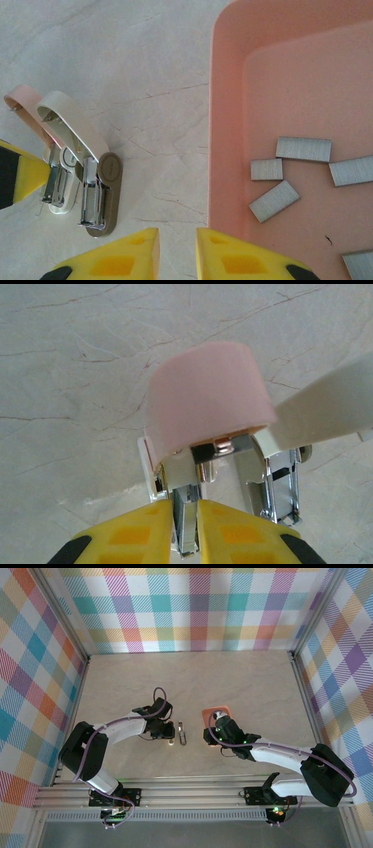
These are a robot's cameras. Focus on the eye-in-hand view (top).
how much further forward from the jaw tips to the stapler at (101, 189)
8.4 cm

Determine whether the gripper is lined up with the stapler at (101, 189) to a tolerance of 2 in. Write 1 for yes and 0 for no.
0

